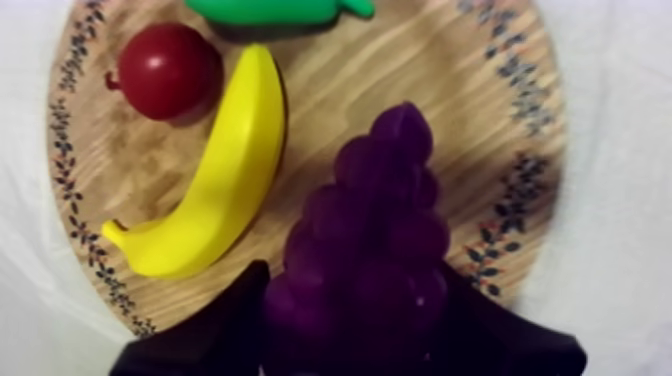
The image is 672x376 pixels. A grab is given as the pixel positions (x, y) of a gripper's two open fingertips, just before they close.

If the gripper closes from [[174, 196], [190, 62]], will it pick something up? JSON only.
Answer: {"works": false, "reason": "finger_hits_object"}

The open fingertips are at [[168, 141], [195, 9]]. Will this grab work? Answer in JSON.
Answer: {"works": true}

